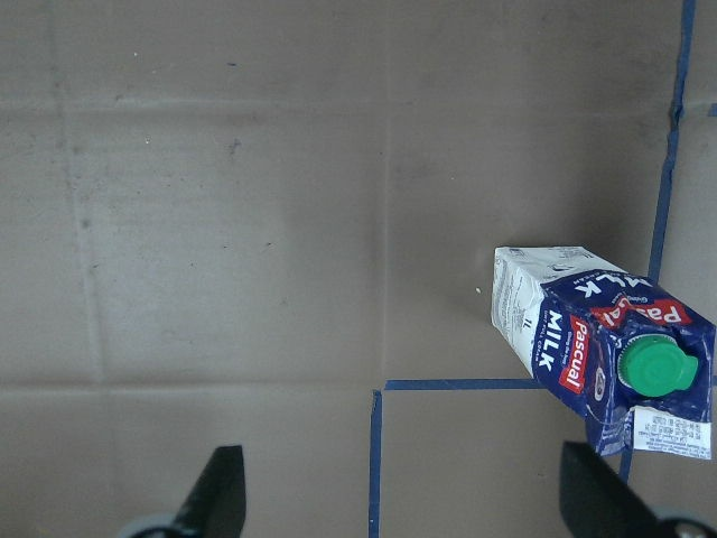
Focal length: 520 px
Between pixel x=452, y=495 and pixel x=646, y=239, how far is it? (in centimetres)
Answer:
Approx. 29.1 cm
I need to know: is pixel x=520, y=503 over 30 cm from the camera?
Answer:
Yep
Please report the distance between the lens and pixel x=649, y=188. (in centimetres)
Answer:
Approx. 43.1 cm
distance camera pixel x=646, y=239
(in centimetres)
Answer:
Approx. 44.1 cm
